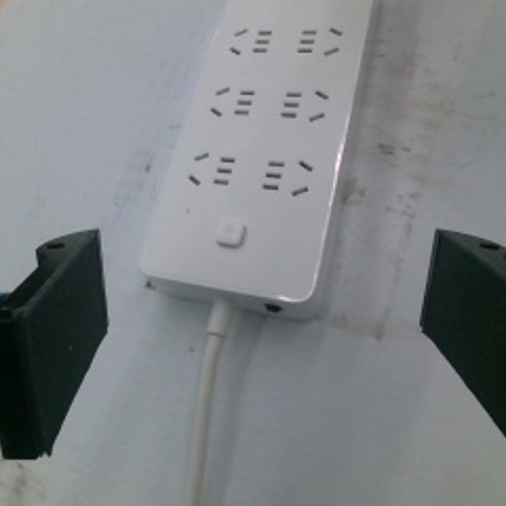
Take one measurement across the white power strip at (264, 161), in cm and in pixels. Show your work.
Physical span ~ 8.7 cm
Opposite edges: (176, 145), (340, 176)
Apparent span = sqrt((340 - 176)**2 + (176 - 145)**2) = 167 px
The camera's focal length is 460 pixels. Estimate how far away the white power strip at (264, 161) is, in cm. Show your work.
Distance = focal length * physical span / apparent span = 460 * 8.7 / 167 = 24.0 cm
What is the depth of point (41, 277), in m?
0.083
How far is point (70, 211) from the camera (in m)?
0.281
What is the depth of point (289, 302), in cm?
19.1
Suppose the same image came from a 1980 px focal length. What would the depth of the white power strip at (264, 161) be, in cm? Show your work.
Distance = focal length * physical span / apparent span = 1980 * 8.7 / 167 = 103.1 cm
